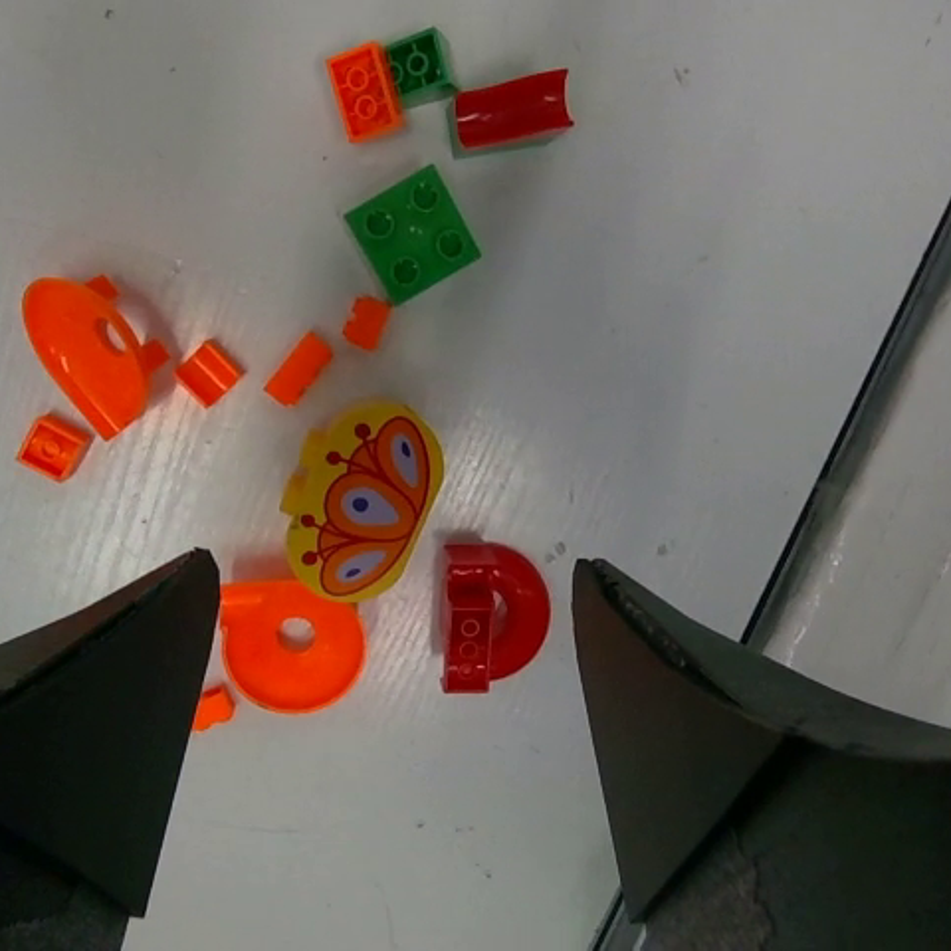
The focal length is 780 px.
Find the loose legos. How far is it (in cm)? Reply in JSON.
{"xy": [411, 232], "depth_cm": 23.4}
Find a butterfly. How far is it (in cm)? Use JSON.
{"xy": [363, 502], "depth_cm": 23.8}
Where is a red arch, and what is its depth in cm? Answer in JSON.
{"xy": [490, 613], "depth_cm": 26.4}
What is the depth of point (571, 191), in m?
0.26
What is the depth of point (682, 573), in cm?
29.0
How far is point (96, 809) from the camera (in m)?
0.10
